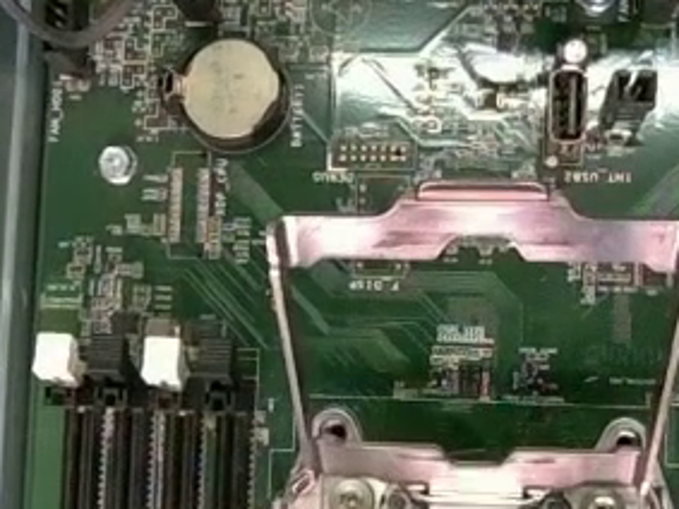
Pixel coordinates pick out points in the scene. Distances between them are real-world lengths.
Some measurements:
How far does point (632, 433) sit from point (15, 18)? 14 centimetres
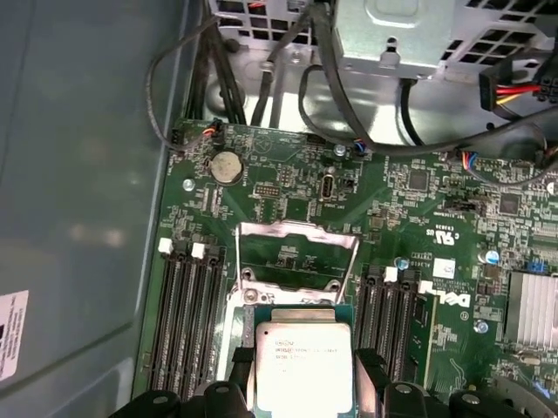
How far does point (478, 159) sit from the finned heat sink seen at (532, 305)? 9 centimetres
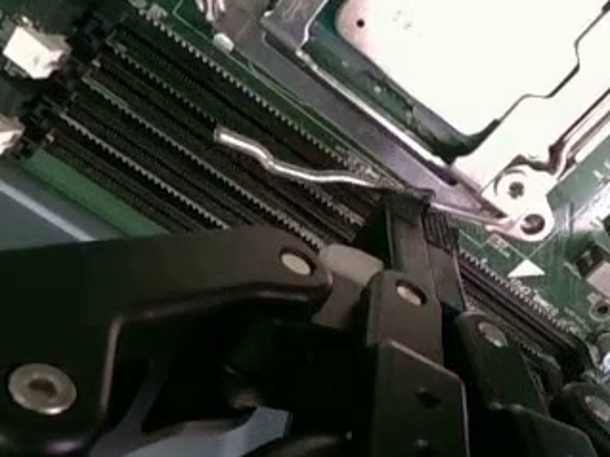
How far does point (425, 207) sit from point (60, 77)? 8 centimetres
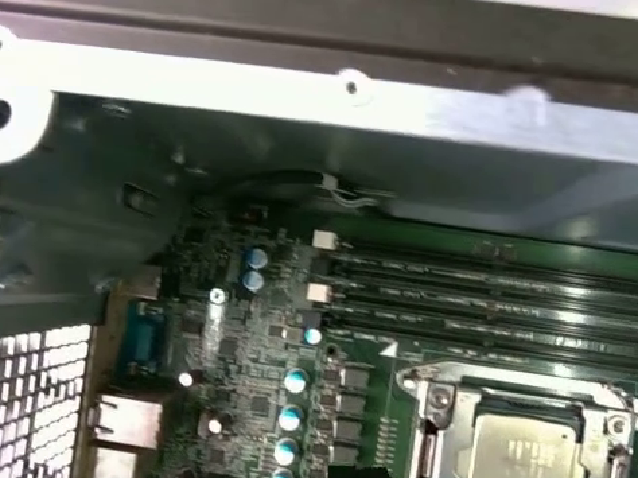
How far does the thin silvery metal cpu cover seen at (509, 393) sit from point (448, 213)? 8 centimetres
